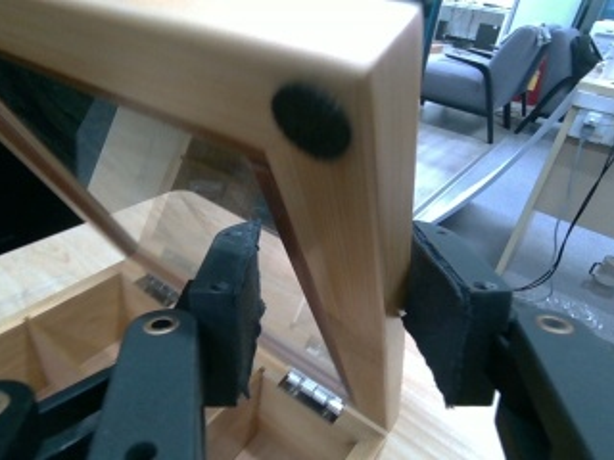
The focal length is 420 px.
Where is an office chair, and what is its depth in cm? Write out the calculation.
Position in the image: (486, 66)
Endpoints: (446, 50), (524, 88)
Size in pixels = √((524 - 446)² + (88 - 50)²) = 87 px
Real size ≈ 57.5 cm
Distance from the camera = focal length × real size / size in pixels = 420 × 57.5 / 87 = 277.6 cm
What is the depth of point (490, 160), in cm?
266.9
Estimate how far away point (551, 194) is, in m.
1.365
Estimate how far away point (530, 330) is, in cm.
6.7
